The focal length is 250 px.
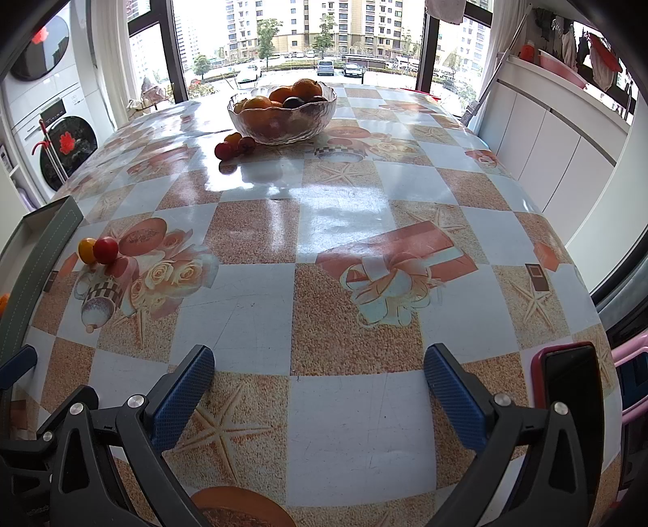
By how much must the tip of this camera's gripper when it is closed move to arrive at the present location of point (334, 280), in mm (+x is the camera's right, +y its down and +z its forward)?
(8, -35, 10)

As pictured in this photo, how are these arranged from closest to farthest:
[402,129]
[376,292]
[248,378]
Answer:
[248,378], [376,292], [402,129]

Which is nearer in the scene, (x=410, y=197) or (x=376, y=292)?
(x=376, y=292)

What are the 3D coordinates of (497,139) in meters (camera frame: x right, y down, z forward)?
(1.224, -0.934, 1.165)

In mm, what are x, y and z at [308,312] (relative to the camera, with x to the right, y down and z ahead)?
(-5, 18, 128)

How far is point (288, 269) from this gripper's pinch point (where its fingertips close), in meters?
0.05

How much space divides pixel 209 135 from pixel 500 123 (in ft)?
5.86

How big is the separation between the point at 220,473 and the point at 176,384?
0.05 meters

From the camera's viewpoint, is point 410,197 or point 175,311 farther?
point 410,197

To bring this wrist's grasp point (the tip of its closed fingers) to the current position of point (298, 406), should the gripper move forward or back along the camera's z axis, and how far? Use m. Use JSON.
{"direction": "back", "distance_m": 0.029}

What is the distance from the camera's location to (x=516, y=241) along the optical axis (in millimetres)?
158

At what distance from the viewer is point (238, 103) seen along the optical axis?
0.698ft

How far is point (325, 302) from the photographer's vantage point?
13.1 cm

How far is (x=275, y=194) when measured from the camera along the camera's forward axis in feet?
0.61

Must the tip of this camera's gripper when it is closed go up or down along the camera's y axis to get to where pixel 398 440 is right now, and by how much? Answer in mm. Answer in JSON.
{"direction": "down", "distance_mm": 36}

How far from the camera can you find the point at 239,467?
8.2 cm

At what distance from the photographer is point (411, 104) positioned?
13.70 inches

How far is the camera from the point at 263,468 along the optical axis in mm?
83

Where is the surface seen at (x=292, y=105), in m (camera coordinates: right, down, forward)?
(-0.028, -0.189, 0.226)

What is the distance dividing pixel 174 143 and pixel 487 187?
39.8 centimetres

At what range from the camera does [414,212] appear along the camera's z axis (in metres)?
0.17

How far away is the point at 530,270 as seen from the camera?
0.463ft

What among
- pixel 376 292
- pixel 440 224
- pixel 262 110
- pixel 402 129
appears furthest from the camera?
pixel 402 129

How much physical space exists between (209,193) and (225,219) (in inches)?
1.70

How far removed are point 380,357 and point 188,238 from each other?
149 millimetres

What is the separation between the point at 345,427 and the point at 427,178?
0.693 feet

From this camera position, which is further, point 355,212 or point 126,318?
point 355,212
